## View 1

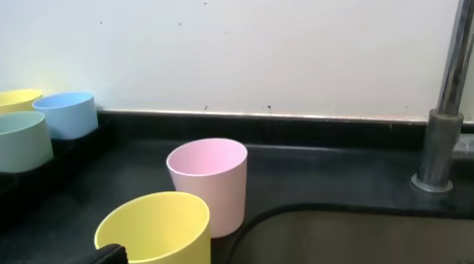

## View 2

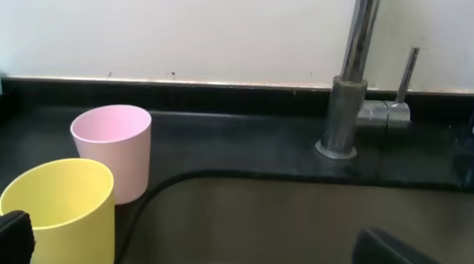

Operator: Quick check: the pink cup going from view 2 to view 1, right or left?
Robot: right
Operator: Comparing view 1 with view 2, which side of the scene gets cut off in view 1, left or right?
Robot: right
